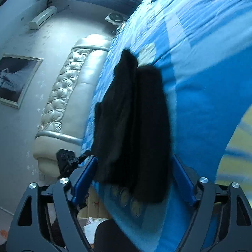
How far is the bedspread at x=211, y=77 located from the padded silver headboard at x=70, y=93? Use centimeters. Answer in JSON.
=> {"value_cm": 138.2}
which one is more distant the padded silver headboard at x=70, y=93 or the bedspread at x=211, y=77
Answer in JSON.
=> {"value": "padded silver headboard"}
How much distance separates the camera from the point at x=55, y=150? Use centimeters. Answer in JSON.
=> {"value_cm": 100.8}
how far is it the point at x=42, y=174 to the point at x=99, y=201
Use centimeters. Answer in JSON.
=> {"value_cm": 85.0}
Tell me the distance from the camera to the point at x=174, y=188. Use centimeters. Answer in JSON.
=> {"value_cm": 10.4}
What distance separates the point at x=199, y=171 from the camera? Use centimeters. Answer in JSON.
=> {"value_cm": 8.4}
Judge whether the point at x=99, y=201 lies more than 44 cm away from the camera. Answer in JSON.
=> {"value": true}
